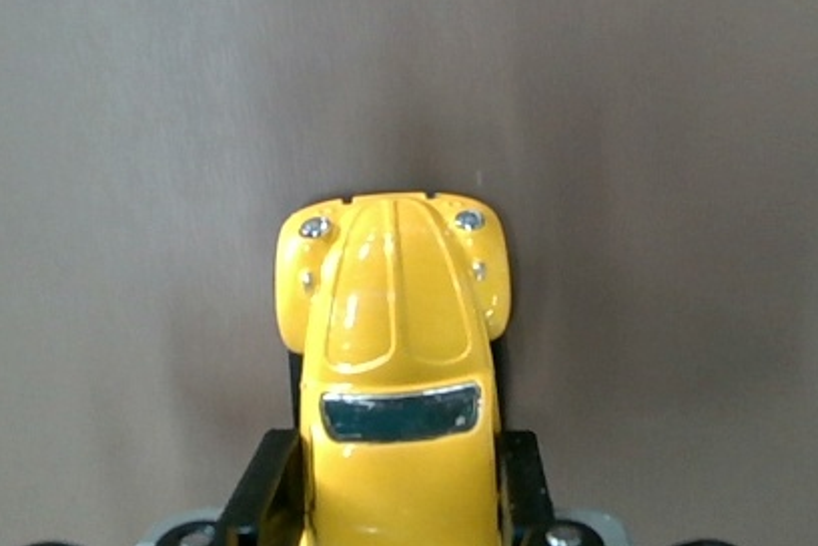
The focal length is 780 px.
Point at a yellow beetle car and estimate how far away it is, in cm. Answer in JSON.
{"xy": [393, 288], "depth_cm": 13.9}
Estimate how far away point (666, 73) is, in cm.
16.8
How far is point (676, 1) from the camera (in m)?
0.167
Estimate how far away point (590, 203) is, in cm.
17.0
